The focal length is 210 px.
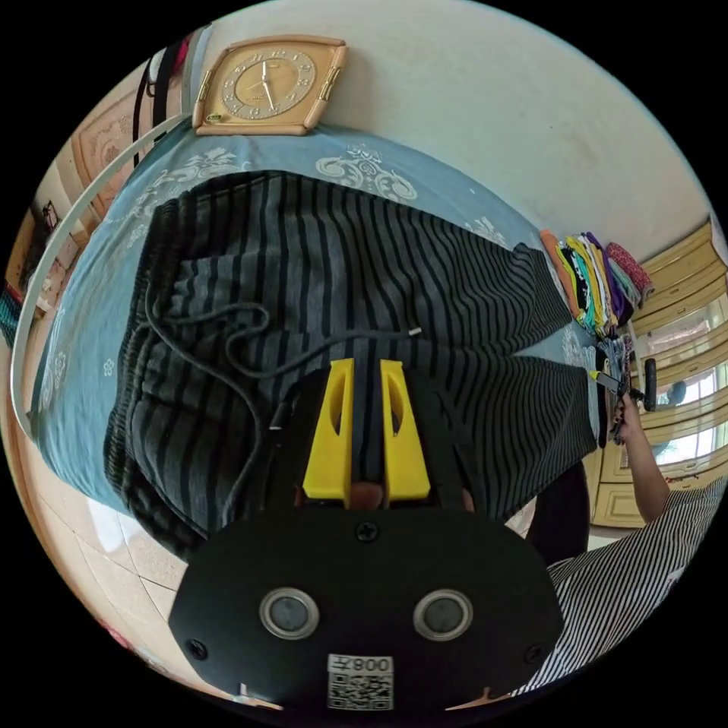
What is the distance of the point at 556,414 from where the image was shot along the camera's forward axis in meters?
0.43

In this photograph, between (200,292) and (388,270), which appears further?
(388,270)

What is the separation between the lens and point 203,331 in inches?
8.66

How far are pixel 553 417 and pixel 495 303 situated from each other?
353 mm

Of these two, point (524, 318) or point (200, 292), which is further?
point (524, 318)

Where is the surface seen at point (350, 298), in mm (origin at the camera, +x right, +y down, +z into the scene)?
(-19, -95, 299)

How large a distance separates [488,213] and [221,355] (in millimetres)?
922

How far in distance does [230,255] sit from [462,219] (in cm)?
62.2

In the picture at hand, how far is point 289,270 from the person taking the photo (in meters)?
0.27

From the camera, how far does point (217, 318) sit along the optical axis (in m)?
0.23

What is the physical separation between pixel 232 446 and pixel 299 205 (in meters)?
0.38

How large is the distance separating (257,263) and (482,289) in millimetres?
454

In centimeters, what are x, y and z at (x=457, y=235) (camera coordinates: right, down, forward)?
(23.2, -32.0, 44.8)

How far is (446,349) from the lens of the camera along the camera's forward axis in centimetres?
32.1

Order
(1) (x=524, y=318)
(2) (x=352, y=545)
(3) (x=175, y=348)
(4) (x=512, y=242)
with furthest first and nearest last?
(4) (x=512, y=242) > (1) (x=524, y=318) > (3) (x=175, y=348) > (2) (x=352, y=545)

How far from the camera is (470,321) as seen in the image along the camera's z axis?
1.225 ft

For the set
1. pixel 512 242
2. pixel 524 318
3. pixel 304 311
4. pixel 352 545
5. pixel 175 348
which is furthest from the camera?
pixel 512 242

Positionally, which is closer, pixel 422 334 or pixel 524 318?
pixel 422 334

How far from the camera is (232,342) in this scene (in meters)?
0.24

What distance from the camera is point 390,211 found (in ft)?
1.27

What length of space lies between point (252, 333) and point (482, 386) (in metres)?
0.38

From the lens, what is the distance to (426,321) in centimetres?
34.0

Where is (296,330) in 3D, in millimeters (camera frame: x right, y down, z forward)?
(-89, -45, 273)
